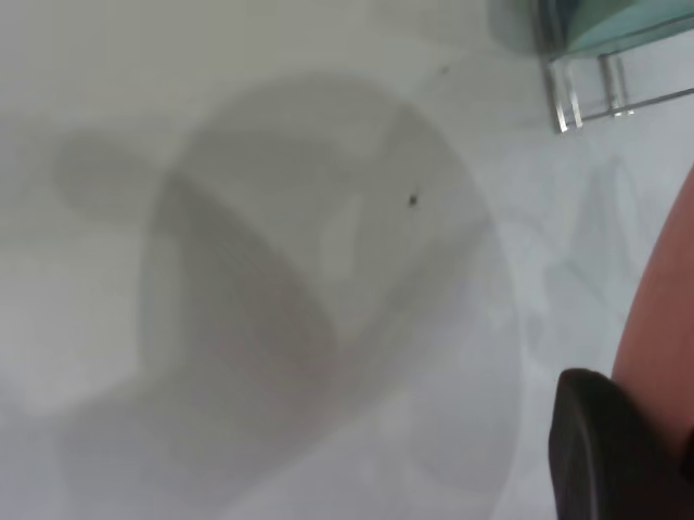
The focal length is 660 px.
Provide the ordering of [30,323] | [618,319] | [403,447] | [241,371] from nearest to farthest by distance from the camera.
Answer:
[30,323] < [241,371] < [403,447] < [618,319]

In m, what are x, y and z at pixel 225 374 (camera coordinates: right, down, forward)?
(-0.039, 0.032, 0.198)

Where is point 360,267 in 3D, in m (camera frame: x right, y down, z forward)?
(0.002, 0.000, 0.247)

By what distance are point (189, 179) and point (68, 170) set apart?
0.035 metres

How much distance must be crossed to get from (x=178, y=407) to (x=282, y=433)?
0.042 meters

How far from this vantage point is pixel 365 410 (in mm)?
246

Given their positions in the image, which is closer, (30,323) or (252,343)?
(30,323)

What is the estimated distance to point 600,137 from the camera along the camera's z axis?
42.2cm

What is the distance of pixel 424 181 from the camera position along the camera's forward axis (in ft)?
0.921

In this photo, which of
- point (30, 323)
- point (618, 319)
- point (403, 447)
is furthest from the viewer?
point (618, 319)

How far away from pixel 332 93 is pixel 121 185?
0.093 m

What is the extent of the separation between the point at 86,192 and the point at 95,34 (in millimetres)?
41

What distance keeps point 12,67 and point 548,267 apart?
28.1cm

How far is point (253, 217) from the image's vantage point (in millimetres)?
210

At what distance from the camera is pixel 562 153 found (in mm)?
382

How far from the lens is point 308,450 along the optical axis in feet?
0.733

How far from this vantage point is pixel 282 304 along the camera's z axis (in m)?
0.217

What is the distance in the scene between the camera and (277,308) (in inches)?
8.49

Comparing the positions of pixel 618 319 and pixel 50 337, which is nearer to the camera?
pixel 50 337

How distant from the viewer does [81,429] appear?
0.542 ft

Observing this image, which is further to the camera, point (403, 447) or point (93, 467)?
point (403, 447)

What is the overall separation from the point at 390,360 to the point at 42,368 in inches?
5.24

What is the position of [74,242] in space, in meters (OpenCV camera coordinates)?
(-0.069, -0.006, 0.166)
